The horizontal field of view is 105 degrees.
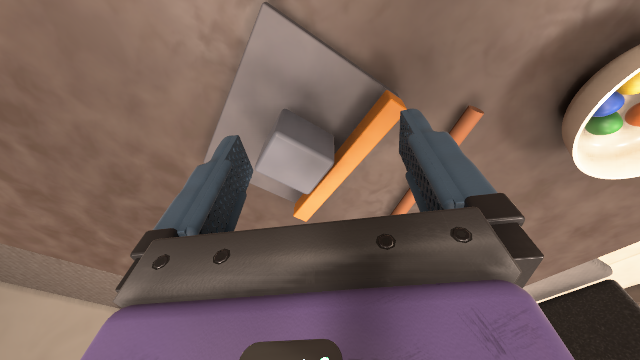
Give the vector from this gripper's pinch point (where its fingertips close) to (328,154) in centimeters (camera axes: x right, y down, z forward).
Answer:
(0.7, 0.0, 7.0)

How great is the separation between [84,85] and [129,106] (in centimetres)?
4.1

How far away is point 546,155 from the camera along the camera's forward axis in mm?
277

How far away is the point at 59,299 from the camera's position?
2.314 meters

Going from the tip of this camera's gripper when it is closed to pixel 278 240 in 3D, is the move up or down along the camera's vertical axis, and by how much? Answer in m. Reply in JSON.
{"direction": "down", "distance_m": 0.039}

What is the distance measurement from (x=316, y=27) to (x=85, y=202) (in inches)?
15.90

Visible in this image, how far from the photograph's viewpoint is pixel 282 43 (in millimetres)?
203

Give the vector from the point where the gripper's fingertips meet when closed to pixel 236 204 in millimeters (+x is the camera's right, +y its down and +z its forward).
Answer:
(-45, 36, -19)

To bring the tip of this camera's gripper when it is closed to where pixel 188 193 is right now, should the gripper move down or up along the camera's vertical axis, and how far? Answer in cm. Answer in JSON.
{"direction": "down", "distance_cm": 2.9}

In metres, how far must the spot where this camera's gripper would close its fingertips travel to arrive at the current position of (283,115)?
0.089

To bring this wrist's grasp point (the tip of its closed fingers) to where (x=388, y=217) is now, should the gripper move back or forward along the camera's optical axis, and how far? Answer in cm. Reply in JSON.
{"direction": "back", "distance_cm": 8.5}

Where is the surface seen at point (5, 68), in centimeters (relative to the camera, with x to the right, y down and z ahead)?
(-30.2, -10.7, 23.6)

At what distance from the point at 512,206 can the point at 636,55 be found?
0.227 meters

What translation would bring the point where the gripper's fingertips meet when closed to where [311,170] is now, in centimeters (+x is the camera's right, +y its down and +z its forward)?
(-0.8, 1.4, 7.3)

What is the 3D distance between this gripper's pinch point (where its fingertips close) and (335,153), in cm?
11.8

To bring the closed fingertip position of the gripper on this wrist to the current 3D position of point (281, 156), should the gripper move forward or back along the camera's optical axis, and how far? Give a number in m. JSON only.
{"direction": "forward", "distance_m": 0.064}

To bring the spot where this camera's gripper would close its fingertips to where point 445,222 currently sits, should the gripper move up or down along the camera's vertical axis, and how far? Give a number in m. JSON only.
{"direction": "down", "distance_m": 0.034}

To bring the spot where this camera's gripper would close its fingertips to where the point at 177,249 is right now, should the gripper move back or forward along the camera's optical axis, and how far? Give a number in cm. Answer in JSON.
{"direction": "back", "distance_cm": 8.1}

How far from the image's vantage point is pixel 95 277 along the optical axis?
2079 mm

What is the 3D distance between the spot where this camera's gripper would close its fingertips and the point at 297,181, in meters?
0.088
